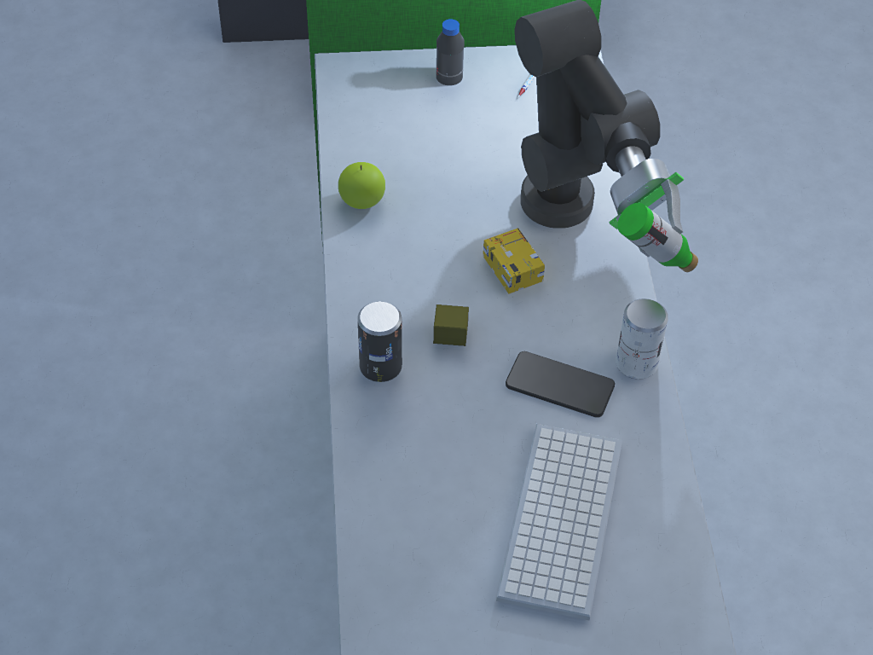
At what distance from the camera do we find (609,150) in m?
2.349

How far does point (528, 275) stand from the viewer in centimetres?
241.1

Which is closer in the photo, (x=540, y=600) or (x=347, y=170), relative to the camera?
(x=540, y=600)

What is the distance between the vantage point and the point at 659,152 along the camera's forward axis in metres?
3.964

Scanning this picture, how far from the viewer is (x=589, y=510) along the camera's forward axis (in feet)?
7.061

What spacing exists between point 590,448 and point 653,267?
1556 mm

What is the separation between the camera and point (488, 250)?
8.005 feet

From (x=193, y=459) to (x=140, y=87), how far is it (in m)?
1.246

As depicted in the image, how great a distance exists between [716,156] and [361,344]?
6.422ft

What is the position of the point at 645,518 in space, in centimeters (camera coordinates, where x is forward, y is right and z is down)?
(216.2, 30.1, 27.4)

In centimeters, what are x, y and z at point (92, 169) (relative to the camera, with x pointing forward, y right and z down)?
(389.4, -89.0, -40.9)

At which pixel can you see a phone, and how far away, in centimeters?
[560, 384], 230.2 centimeters

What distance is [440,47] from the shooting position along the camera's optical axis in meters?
2.681

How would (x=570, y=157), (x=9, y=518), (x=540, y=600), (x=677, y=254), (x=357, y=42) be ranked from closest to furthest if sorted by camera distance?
1. (x=540, y=600)
2. (x=677, y=254)
3. (x=570, y=157)
4. (x=357, y=42)
5. (x=9, y=518)

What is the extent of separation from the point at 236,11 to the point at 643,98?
2017 millimetres

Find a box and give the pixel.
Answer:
(513, 260)

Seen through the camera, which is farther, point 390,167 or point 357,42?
point 357,42

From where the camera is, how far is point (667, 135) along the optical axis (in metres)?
4.005

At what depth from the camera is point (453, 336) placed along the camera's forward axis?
7.674ft
